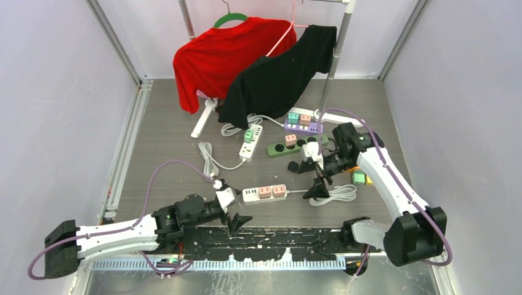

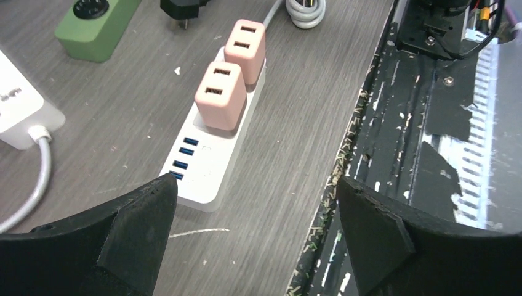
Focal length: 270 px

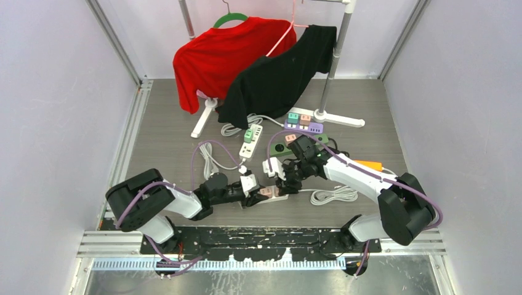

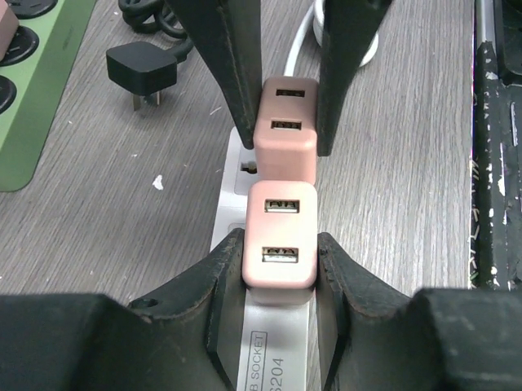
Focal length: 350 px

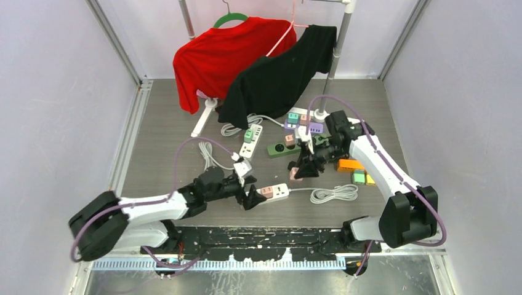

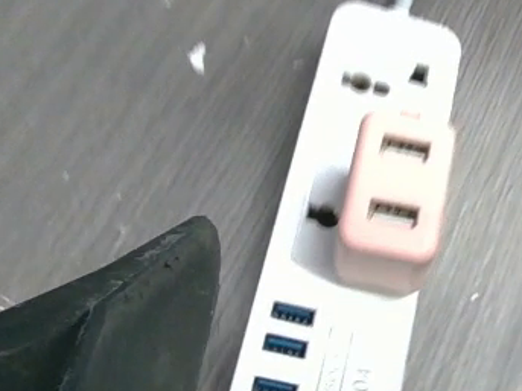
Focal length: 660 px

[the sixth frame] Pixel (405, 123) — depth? Somewhere near 16.7 cm.
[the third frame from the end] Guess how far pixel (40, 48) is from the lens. The camera is 24.0 cm from pixel (40, 48).
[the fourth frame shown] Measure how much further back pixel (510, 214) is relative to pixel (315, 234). Something like 8.1 cm.
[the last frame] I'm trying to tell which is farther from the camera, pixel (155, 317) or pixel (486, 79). Pixel (486, 79), it's more distant.
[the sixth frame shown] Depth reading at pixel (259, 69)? It's about 25.6 cm away.
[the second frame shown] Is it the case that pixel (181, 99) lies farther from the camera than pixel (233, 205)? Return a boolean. true
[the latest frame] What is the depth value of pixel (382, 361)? 19.4 cm, roughly.
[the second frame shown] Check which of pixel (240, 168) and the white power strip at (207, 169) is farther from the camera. Pixel (240, 168) is further.
